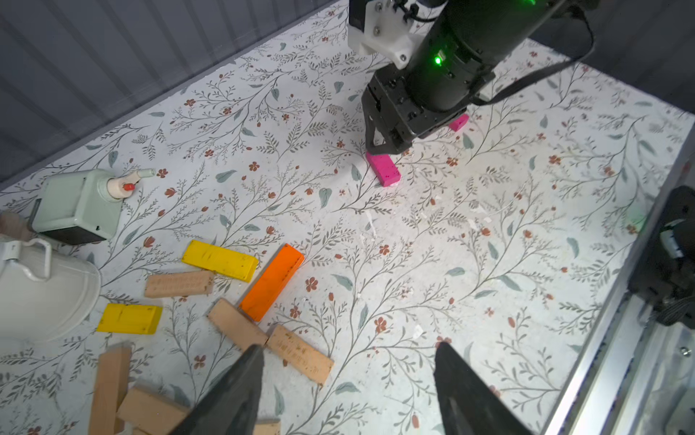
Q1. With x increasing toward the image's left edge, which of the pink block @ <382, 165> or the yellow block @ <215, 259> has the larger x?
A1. the yellow block

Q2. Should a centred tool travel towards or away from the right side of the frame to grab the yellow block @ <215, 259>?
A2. away from

